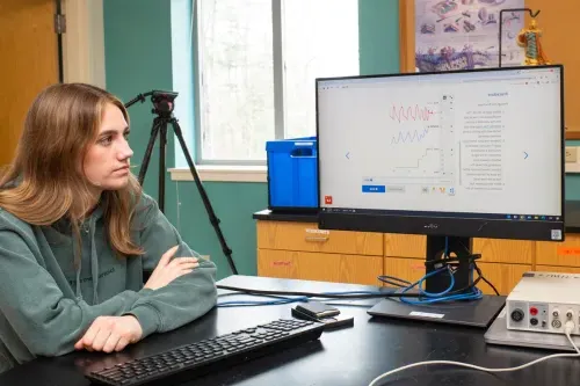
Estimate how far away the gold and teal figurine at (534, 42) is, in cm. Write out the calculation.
Opposite edges: (531, 17), (542, 65)
Real size: about 18.9 cm
Size in the image = sqrt((542 - 531)^2 + (65 - 17)^2) = 49 px
Focal length: about 710 px
Distance = focal length * real size / size in the image = 710 * 18.9 / 49 = 273.9 cm
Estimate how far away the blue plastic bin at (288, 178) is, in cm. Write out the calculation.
Opposite edges: (293, 138), (293, 211)
Real size: about 29.0 cm
Size in the image = 211 - 138 = 73 px
Distance = focal length * real size / size in the image = 710 * 29.0 / 73 = 282.1 cm
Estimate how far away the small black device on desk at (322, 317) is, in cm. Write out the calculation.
Opposite edges: (296, 304), (351, 326)
Real size: about 11.1 cm
Size in the image = sqrt((351 - 296)^2 + (326 - 304)^2) = 59 px
Distance = focal length * real size / size in the image = 710 * 11.1 / 59 = 133.6 cm
